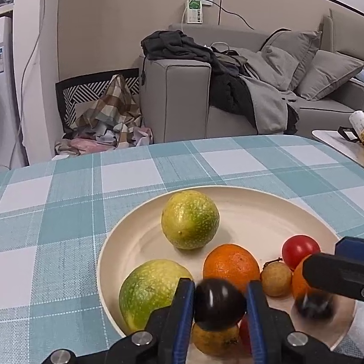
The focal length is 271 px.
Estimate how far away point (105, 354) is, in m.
0.08
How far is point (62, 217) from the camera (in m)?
0.26
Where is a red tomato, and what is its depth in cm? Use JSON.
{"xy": [300, 250], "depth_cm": 20.5}
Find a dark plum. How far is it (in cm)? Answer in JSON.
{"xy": [219, 304], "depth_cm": 10.9}
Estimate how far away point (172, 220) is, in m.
0.20
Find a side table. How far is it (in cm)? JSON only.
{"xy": [351, 144], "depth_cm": 80.6}
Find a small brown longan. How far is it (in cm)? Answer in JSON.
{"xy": [276, 278], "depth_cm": 18.3}
